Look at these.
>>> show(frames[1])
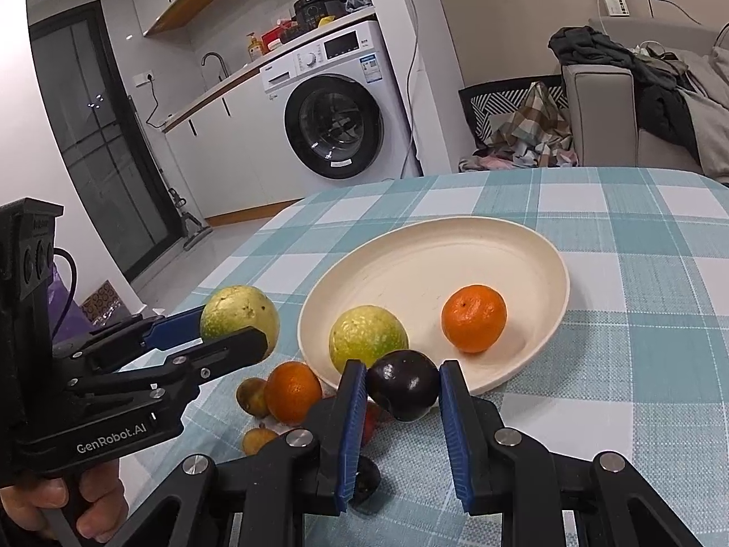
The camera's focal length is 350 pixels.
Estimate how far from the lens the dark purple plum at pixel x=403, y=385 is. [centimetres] I'd say 11.2 cm.
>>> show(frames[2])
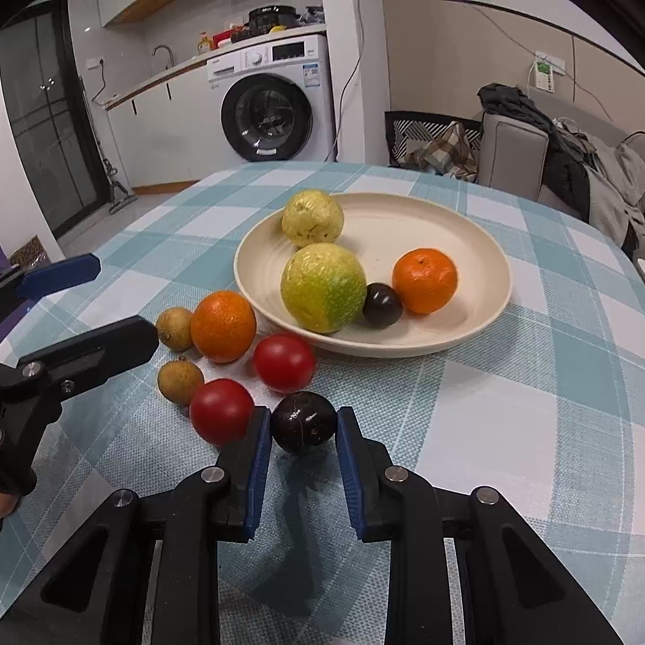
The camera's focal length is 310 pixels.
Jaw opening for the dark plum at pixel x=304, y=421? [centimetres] roughly 2.6 cm
